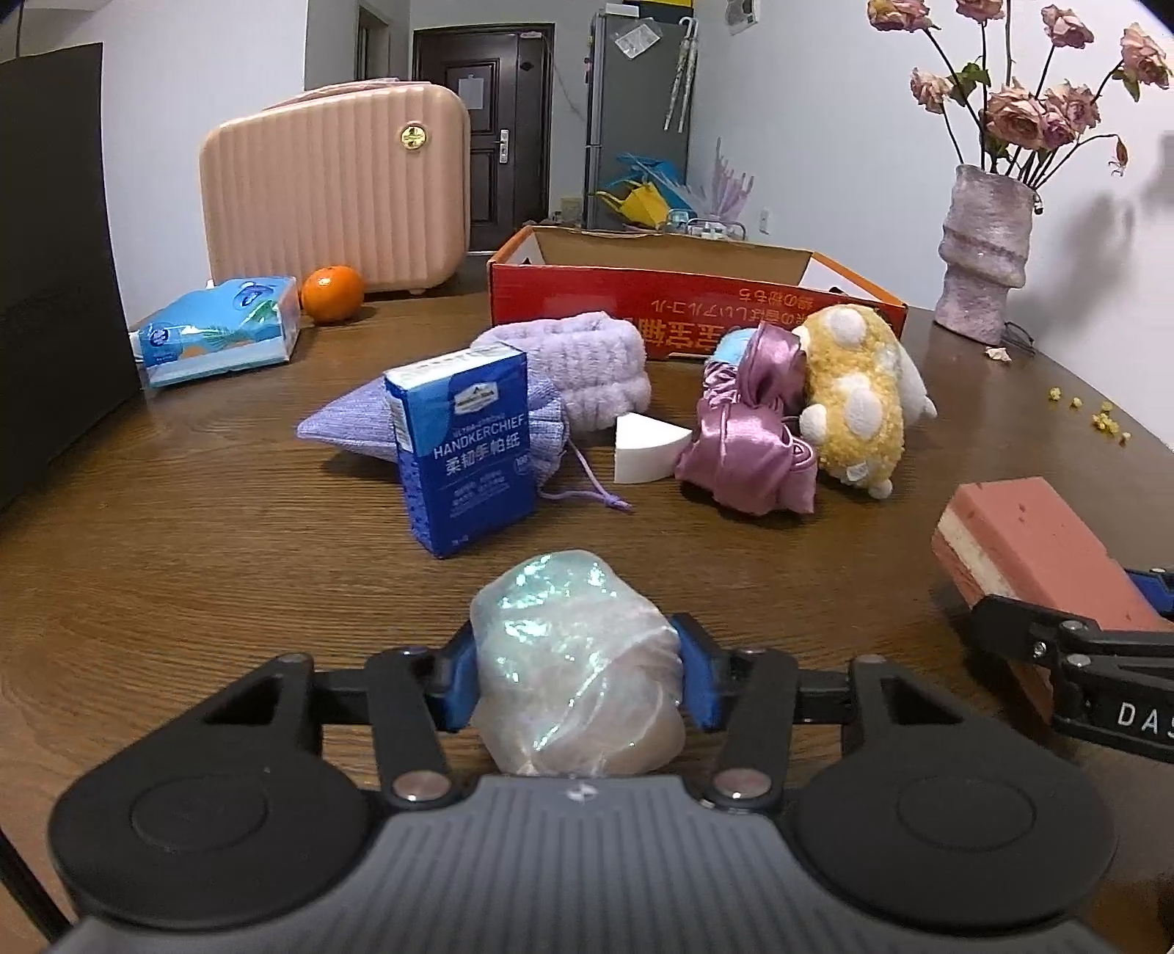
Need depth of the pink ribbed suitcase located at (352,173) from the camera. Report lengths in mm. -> Looks like 452 mm.
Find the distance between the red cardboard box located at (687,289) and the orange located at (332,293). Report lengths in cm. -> Roughly 32.6 cm in a straight line.
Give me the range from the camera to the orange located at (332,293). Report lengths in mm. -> Estimated at 455 mm.
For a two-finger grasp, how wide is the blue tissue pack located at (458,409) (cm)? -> 5.4 cm
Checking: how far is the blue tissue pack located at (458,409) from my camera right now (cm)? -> That's 19.4 cm.
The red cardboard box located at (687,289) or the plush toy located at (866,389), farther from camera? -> the red cardboard box
